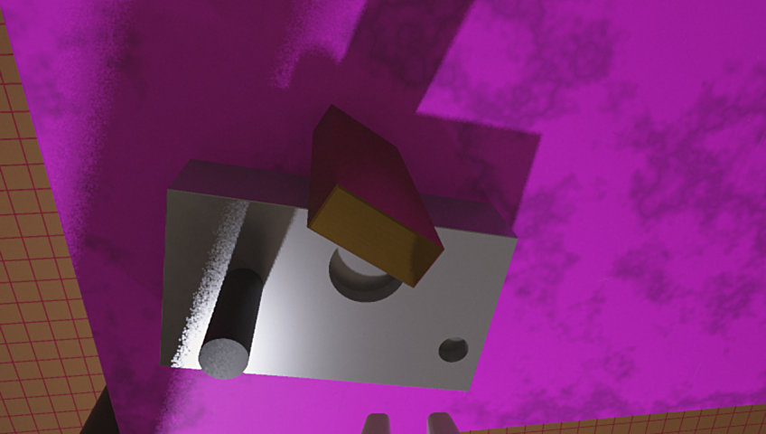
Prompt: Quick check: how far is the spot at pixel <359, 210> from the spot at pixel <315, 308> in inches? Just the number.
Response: 5.0

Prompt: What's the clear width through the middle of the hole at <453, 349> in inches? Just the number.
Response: 0.7

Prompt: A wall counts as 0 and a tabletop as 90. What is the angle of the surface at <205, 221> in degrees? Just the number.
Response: 90

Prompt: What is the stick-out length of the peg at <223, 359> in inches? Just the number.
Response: 2.4

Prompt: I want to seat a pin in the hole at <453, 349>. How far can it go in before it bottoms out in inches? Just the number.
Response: 0.4

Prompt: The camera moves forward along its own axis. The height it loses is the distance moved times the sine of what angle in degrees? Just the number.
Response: 66

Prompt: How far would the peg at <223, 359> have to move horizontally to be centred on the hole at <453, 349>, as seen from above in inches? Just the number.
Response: 5.0

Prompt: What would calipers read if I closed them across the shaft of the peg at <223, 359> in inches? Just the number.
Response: 0.8

